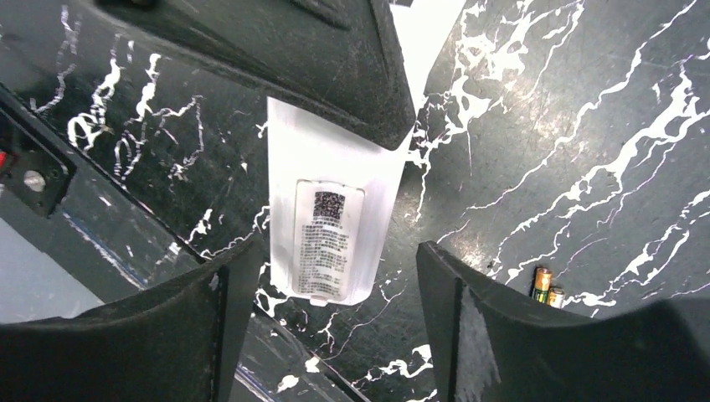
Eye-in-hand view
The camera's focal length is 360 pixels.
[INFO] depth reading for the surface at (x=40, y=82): 30.9 cm
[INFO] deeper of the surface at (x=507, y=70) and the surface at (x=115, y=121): the surface at (x=115, y=121)
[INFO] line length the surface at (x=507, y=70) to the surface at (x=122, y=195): 33.2 cm
